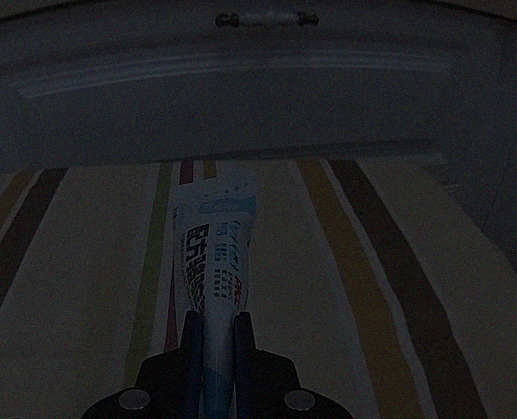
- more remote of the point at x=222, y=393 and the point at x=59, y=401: The point at x=59, y=401.
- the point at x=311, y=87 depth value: 48.7 centimetres.
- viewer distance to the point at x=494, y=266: 25.9 centimetres.
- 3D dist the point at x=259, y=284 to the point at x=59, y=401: 13.8 centimetres.
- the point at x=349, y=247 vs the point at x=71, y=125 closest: The point at x=349, y=247.
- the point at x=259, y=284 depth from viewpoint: 24.2 centimetres.
